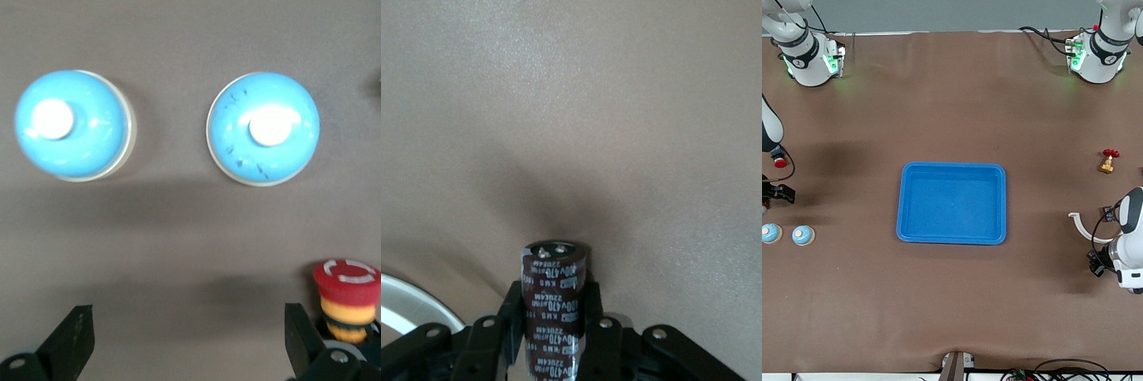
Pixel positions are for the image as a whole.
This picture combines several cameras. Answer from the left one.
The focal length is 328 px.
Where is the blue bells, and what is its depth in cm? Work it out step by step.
Pixel: (264, 129)
Edges: (263, 72), (263, 185)
Size in the image = 185 - 72 = 113 px
Actual size ~ 5.9 cm
Depth = focal length * actual size / size in the image = 328 * 5.9 / 113 = 17.1 cm
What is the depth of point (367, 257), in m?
0.199
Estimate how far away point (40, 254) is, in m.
0.207
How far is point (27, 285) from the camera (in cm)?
20.9
